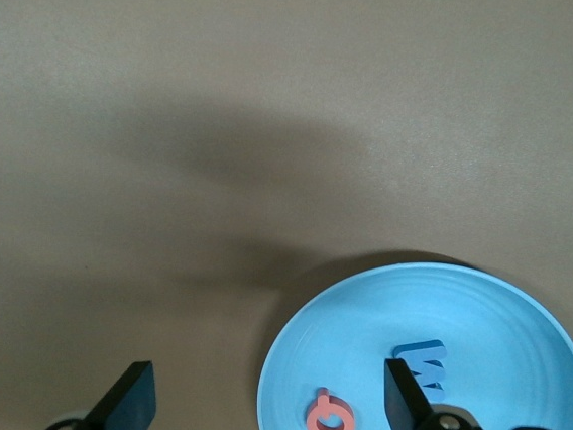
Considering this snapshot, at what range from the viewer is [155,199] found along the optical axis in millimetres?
254

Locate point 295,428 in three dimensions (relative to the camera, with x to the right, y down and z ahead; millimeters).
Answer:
(6, 145, 261)

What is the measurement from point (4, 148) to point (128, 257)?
108 mm

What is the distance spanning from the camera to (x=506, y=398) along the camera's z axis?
243mm

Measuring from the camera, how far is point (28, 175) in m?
0.262

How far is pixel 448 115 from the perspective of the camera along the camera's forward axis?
8.83 inches

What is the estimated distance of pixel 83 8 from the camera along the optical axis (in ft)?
0.783

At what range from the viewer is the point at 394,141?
0.230 m

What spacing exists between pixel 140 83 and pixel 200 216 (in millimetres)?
89

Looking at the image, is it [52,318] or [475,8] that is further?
[52,318]

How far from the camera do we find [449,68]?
0.220 m

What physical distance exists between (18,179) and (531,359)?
0.350 meters

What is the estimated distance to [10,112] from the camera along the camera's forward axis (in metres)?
0.256

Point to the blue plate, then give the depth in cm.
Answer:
[516, 313], 22.6 cm

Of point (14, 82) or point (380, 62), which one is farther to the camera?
point (14, 82)

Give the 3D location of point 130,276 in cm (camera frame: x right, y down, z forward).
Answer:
(-10.6, 4.1, 26.6)

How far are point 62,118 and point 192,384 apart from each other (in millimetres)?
198

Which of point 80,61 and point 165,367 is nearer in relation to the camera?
point 80,61
